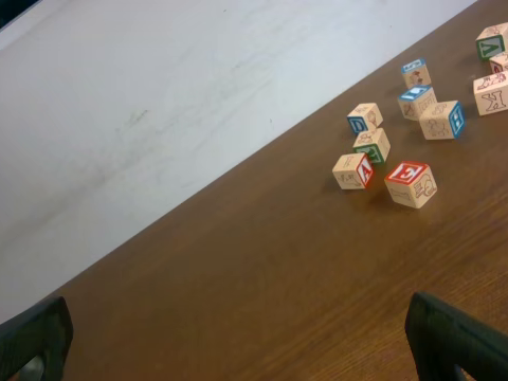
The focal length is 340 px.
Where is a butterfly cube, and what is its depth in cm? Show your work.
Pixel: (411, 181)
Edges: (395, 201), (429, 166)
Apparent size = √((429 - 395)² + (201 - 166)²) = 49 px
Physical size ≈ 4.5 cm
Depth = focal length × physical size / apparent size = 340 × 4.5 / 49 = 31.2 cm
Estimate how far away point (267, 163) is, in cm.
57.4
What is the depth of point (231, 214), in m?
0.513
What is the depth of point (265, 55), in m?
0.574
